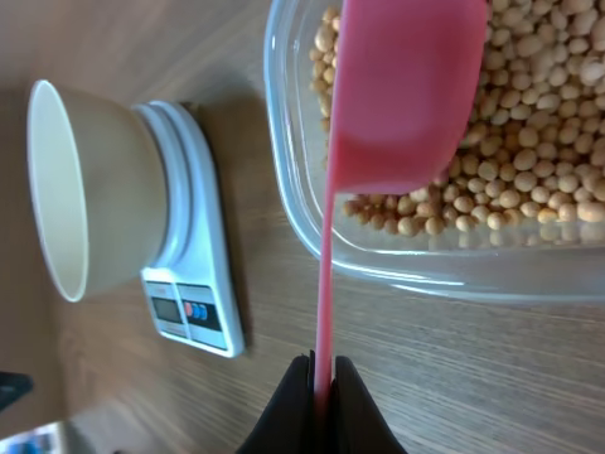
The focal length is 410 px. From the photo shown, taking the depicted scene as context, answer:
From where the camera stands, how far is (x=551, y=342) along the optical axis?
0.515 ft

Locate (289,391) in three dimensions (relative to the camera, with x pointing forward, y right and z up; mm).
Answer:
(73, -2, -29)

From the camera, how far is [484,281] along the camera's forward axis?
10.7cm

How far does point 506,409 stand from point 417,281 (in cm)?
9.9

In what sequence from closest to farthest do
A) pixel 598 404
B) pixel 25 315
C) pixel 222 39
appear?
pixel 598 404
pixel 222 39
pixel 25 315

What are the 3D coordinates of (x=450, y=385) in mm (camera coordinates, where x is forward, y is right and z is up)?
(195, 72, -77)

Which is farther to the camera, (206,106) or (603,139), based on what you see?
(206,106)

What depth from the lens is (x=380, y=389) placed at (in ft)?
0.755

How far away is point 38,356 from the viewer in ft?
3.234

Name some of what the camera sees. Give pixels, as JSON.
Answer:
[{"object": "clear container", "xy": [301, 227]}]

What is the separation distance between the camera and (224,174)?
32.8 centimetres

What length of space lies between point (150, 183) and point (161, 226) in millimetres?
34

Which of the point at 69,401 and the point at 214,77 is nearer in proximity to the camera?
the point at 214,77

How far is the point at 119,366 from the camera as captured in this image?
0.622 meters

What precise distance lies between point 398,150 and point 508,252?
4.0 centimetres

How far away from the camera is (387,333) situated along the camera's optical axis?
22.1 cm

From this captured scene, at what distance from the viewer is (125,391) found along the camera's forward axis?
2.017 feet

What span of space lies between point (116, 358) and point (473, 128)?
2.102 feet
